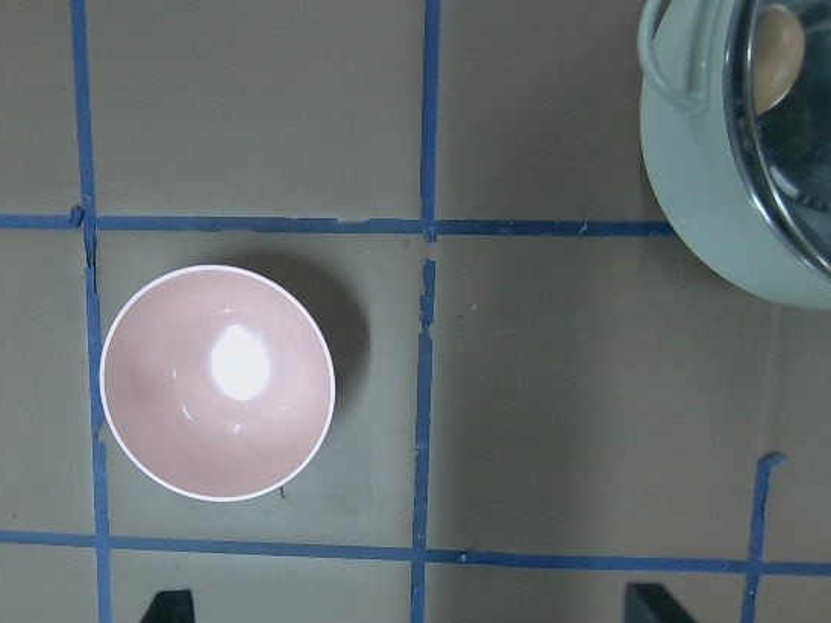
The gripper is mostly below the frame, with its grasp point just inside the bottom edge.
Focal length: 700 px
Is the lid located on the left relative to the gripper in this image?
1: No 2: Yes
1
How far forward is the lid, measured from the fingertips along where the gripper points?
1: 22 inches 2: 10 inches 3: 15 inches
2
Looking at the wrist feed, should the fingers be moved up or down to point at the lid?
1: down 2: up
2
